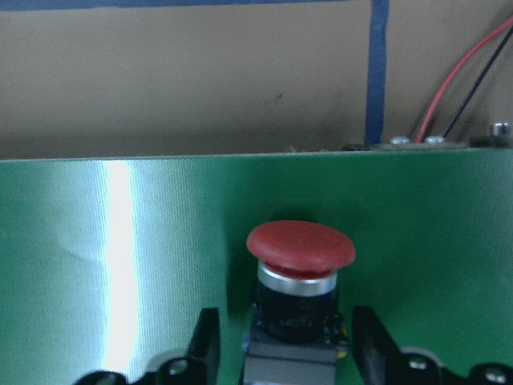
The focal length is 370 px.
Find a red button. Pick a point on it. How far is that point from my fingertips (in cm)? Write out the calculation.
Where the fingertips would meet: pixel (285, 327), depth ≈ 16.0 cm
Red button: pixel (298, 249), depth ≈ 13.6 cm
Ahead = object depth − fingertip depth = 13.6 − 16.0 = -2.4 cm
Right of the fingertips ≈ 0.3 cm
Down from the fingertips ≈ -3.8 cm
Distance = √(ahead² + right² + down²) = √((-2.4)² + 0.3² + (-3.8)²) = 4.5 cm
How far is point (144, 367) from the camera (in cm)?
16.9
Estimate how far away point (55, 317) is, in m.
0.17
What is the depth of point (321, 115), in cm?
21.6
